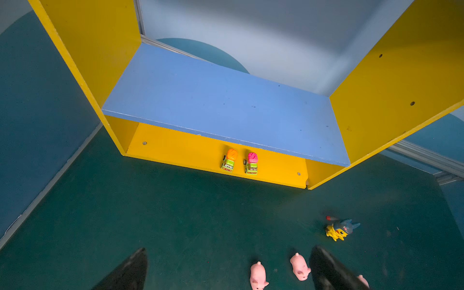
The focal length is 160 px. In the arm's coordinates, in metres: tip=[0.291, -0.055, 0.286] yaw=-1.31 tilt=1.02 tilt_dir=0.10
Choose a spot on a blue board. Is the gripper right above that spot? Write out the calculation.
Blue board: at (226, 105)
Going straight down, the gripper lands at: (195, 258)
Gap right in the picture ≈ 0.028 m
Gap up in the picture ≈ 0.253 m
Picture right, in the arm's axes = (cos(yaw), sin(yaw)) = (cos(-1.31), sin(-1.31)) = (0.258, -0.966)
Picture up, in the arm's axes = (-sin(yaw), cos(yaw)) = (0.966, 0.258)
Move = gap right · picture right + gap up · picture up = 0.028 · (0.258, -0.966) + 0.253 · (0.966, 0.258) = (0.252, 0.038) m
New position = tip + move = (0.291, -0.055) + (0.252, 0.038) = (0.543, -0.017) m
Length of the move = √(0.252² + 0.038²) = 0.255 m
Lined up (within 0.02 m)? 0.255 ≥ 0.02, so no
